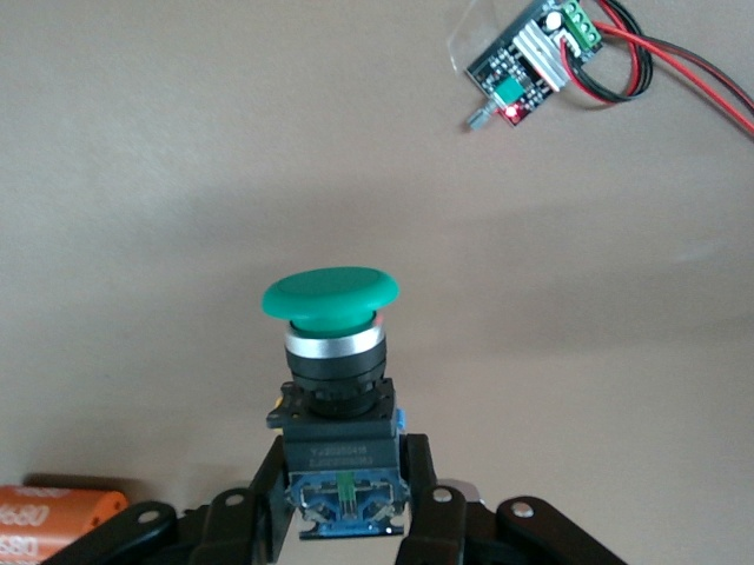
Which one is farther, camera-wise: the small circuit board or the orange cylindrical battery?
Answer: the orange cylindrical battery
